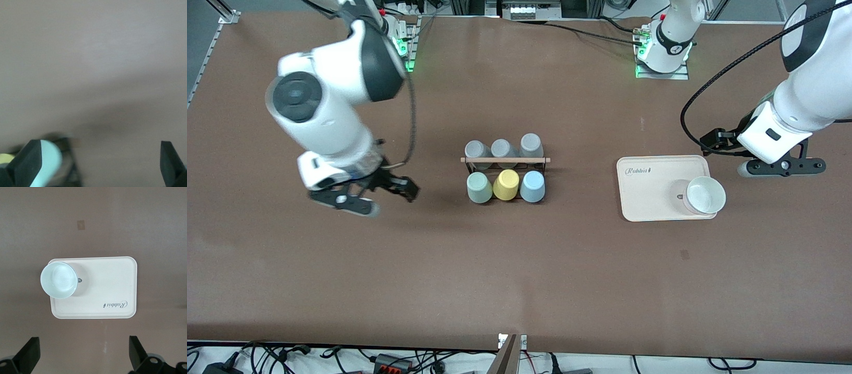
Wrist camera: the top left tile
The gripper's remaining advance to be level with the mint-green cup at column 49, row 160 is 0.195 m.
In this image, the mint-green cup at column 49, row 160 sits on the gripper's left.
